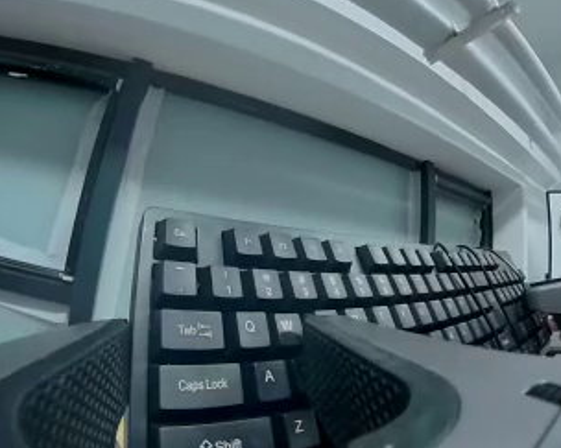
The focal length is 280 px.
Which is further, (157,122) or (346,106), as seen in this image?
(346,106)

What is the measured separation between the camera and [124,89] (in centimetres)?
83.5

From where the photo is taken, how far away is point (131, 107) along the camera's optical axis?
0.85 metres

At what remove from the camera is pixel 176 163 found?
1011mm

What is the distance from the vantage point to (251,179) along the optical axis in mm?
1159

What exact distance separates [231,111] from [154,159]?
0.40 meters

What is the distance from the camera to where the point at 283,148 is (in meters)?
1.24

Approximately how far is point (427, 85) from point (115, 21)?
133.0cm

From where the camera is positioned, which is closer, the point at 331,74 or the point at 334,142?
the point at 331,74

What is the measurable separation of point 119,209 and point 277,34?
0.87 meters

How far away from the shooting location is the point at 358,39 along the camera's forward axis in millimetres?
943

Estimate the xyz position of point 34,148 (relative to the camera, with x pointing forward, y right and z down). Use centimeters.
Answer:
(74.2, -88.9, -25.3)

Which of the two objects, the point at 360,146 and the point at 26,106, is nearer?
the point at 26,106

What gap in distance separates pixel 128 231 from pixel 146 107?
19.41 inches

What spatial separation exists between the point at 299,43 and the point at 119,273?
108.7cm

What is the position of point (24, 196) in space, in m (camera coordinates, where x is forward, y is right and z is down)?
(0.734, -0.899, -0.070)

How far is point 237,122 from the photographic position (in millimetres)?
1134

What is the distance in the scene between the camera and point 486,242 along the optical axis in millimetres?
1887

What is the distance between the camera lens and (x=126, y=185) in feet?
3.01

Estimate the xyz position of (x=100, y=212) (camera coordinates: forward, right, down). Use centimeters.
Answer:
(79.6, -58.8, -2.3)

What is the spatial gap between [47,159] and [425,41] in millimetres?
1508
